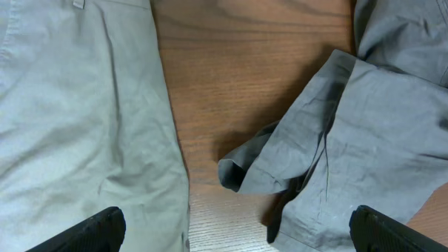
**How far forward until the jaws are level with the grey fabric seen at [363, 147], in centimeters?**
18.4

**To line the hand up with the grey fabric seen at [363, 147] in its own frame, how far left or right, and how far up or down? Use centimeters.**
15.1 right and 7.1 down

